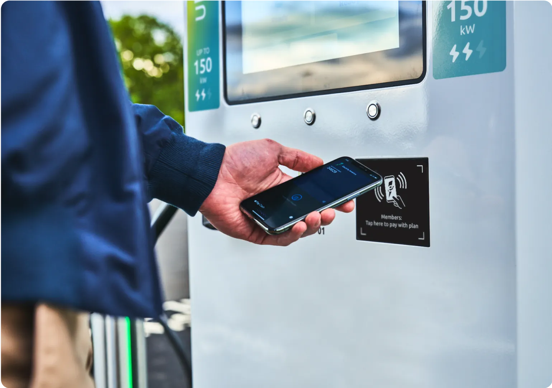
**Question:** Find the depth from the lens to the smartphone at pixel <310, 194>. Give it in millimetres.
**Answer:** Somewhere near 917 millimetres.

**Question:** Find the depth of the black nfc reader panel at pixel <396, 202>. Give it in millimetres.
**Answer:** Somewhere near 910 millimetres.

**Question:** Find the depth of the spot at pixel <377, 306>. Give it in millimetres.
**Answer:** Somewhere near 935 millimetres.

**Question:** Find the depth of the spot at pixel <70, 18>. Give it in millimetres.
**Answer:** Somewhere near 688 millimetres.

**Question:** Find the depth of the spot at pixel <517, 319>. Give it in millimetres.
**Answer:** Somewhere near 822 millimetres.

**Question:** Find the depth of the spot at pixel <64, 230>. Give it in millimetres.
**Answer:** Somewhere near 656 millimetres.

